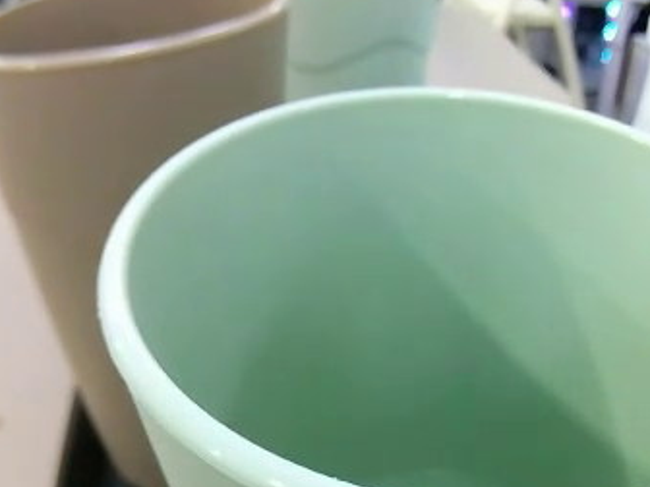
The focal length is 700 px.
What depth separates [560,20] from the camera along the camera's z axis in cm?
153.4

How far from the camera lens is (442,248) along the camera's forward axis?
0.401ft

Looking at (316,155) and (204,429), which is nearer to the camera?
(204,429)

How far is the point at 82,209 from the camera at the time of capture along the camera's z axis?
154 mm

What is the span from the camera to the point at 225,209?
10.3cm

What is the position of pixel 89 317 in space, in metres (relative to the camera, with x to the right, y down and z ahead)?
(-0.062, 0.018, 0.178)

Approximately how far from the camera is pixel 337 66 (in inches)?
10.45

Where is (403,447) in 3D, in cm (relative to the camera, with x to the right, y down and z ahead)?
(1.6, 4.2, 14.1)

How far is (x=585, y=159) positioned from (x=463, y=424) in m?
0.060

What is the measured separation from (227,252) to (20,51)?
0.121 meters

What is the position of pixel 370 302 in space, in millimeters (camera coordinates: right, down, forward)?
(8, 11, 126)

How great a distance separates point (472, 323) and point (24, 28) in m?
0.150

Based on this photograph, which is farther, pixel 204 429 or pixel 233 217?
pixel 233 217

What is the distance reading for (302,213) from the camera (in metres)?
0.114

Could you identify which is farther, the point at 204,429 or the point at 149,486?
the point at 149,486

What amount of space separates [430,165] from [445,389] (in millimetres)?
46

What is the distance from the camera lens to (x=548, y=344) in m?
0.122

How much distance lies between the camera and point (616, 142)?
102 millimetres

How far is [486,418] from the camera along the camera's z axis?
13.4cm

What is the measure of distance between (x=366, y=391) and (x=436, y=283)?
1.04 inches

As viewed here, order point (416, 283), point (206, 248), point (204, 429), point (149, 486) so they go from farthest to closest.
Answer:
point (149, 486) > point (416, 283) > point (206, 248) > point (204, 429)

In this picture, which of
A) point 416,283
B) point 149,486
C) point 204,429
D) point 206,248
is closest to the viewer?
point 204,429
